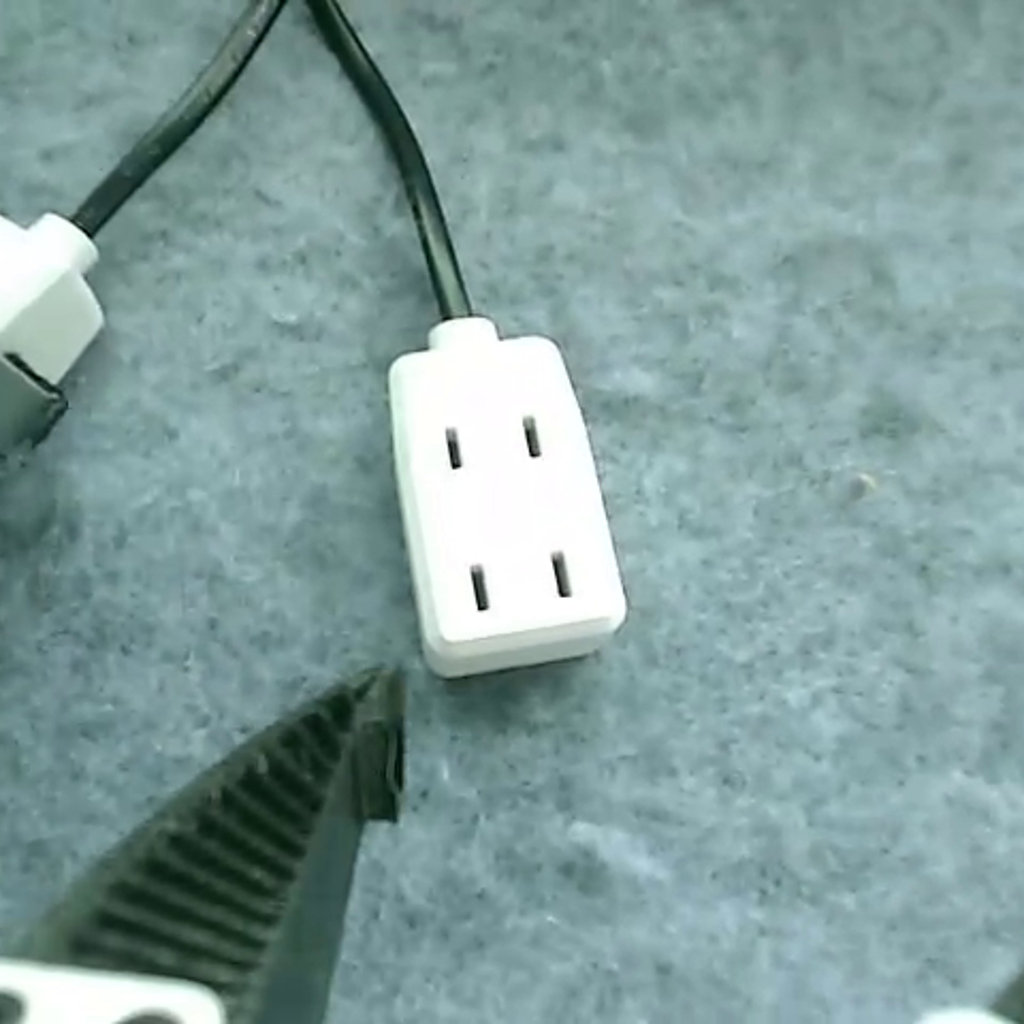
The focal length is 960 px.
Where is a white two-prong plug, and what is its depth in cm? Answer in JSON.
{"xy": [502, 506], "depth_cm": 14.2}
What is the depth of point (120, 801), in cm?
14.6
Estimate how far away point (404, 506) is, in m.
0.144
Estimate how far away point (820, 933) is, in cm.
14.2
